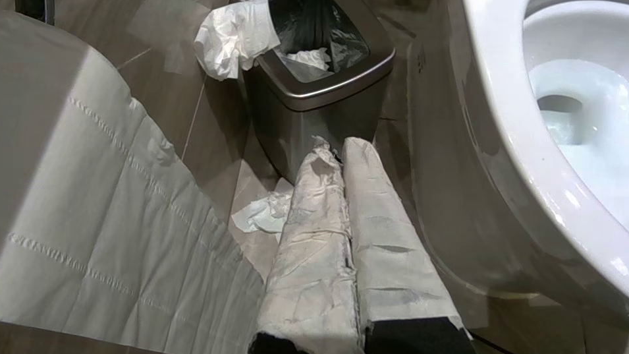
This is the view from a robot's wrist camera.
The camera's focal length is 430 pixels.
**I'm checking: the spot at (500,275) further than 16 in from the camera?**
Yes.

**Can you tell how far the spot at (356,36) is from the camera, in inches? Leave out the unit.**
23.6

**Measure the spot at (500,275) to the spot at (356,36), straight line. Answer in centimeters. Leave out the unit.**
40.6

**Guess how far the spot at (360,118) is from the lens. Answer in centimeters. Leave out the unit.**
63.6

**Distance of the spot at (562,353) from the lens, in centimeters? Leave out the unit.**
66.8

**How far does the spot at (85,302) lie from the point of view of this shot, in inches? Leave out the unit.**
6.7

